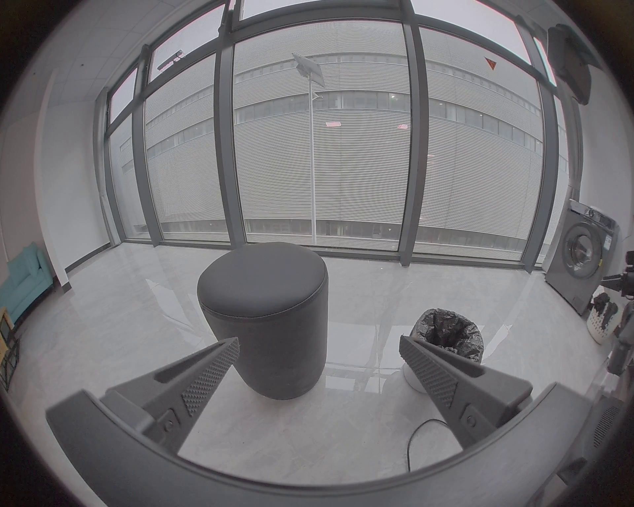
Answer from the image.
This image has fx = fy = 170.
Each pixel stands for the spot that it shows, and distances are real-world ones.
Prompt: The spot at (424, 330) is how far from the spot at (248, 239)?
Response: 1.55 m

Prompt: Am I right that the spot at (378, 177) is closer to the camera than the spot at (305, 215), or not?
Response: yes

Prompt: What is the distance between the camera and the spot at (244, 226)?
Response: 1.53 m

